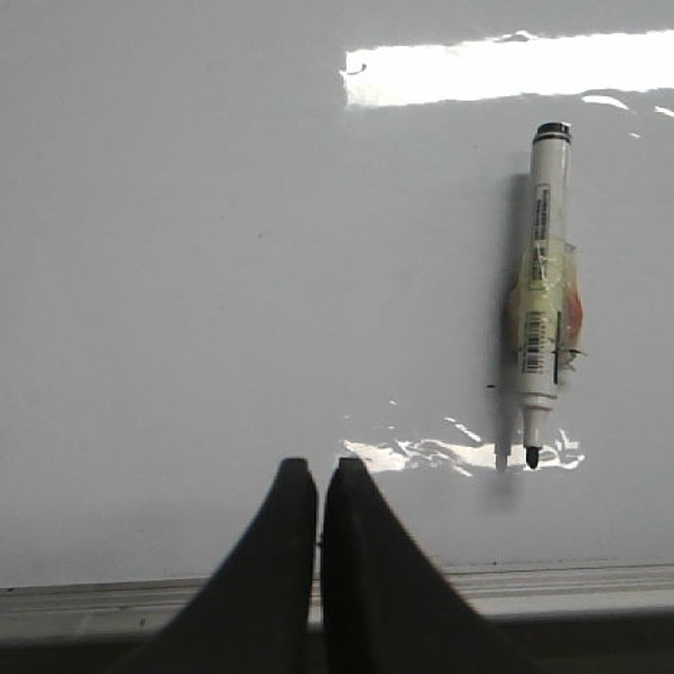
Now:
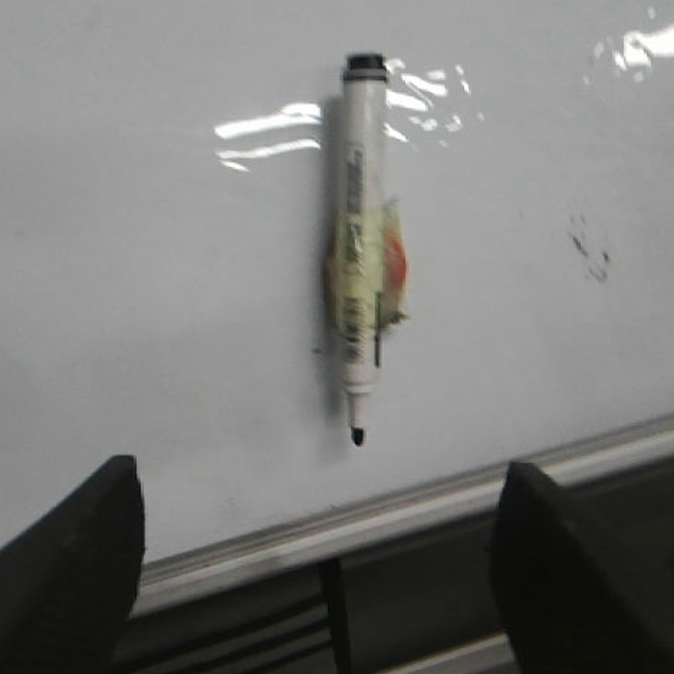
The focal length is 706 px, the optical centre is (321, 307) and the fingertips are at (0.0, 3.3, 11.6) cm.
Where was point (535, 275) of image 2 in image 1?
out of view
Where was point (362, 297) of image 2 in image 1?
[545, 311]
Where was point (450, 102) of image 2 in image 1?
[620, 194]
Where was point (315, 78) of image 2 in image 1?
[505, 159]
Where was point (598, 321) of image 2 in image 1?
out of view
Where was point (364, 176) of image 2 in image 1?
[549, 208]
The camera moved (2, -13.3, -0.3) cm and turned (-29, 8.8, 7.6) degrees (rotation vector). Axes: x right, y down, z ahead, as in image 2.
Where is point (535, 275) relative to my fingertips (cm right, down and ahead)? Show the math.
Same point in image 1: out of view, so can't triangulate
Depth by eye ≈ 27.8 cm
Right of the camera = (x - centre x) × depth / focal length = (535 - 321) × 27.8 / 706 = 8.4 cm
Down from the camera = (y - centre y) × depth / focal length = (275 - 307) × 27.8 / 706 = -1.3 cm
From the fingertips = (right, down, depth) - fingertips = (8.4, -1.3, 27.8) - (0.0, 3.3, 11.6) = (8.4, -4.6, 16.2) cm
Between the fingers? no
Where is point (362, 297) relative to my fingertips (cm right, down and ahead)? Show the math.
Same point in image 1: (545, 311)
Lens distortion: small
With the camera's turn undone = (545, 311) rotated by (29, -8.8, -7.6) degrees = (425, -99)
Parallax in y = -99 - 297 = -396 px
Pixels from centre = -99 - 307 = -406 px
Depth = (focal length × move down - pixels from centre × move ahead) / parallax = (706 × (-13.3) - (-406) × (-0.3)) / (-396) = (-9389.8 - 121.8) / (-396) = -9511.6 / (-396) = 24.0 cm
Right of the camera = (x - centre x) × depth / focal length = (362 - 321) × 24.0 / 706 = 1.4 cm
Down from the camera = (y - centre y) × depth / focal length = (297 - 307) × 24.0 / 706 = -0.3 cm
From the fingertips = (right, down, depth) - fingertips = (1.4, -0.3, 24.0) - (0.0, 3.3, 11.6) = (1.4, -3.6, 12.4) cm
Between the fingers? no
